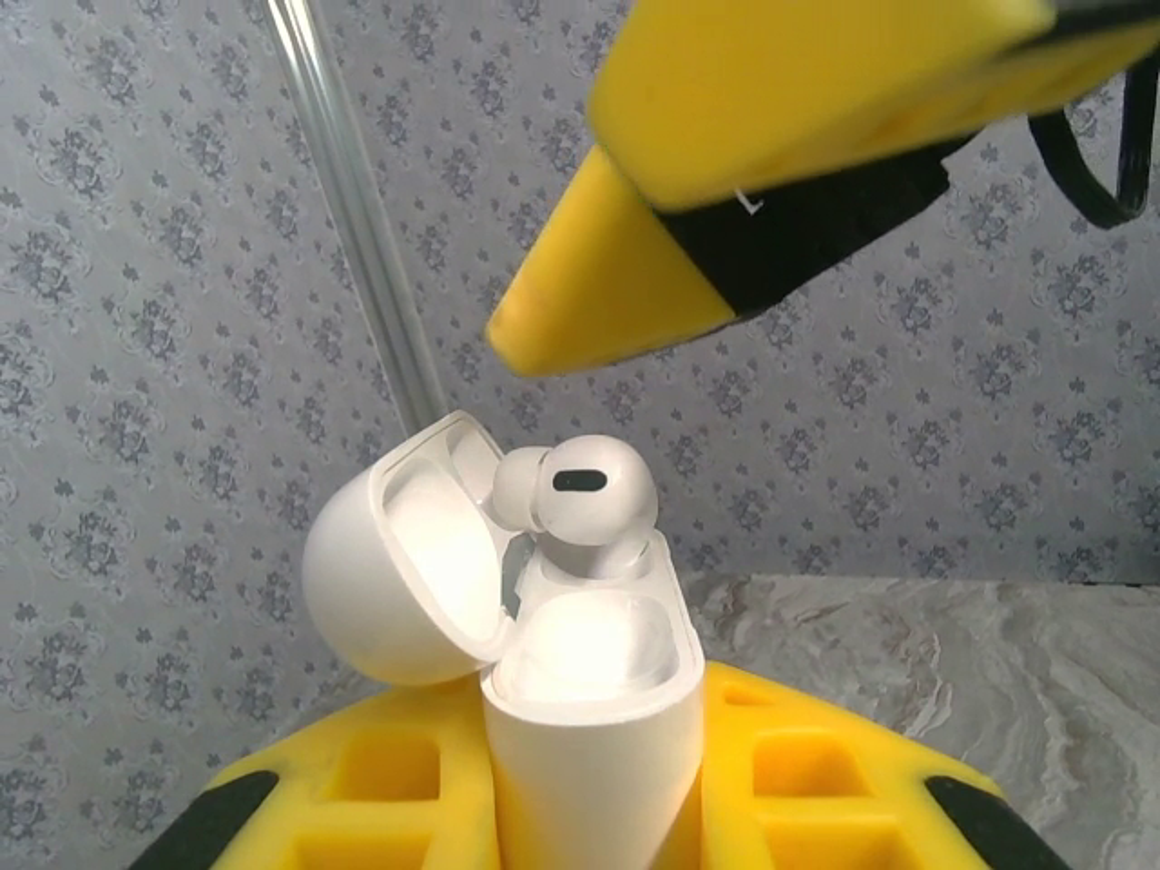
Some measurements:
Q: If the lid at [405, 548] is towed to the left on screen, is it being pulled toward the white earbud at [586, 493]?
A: no
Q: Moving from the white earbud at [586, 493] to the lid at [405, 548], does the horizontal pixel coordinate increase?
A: no
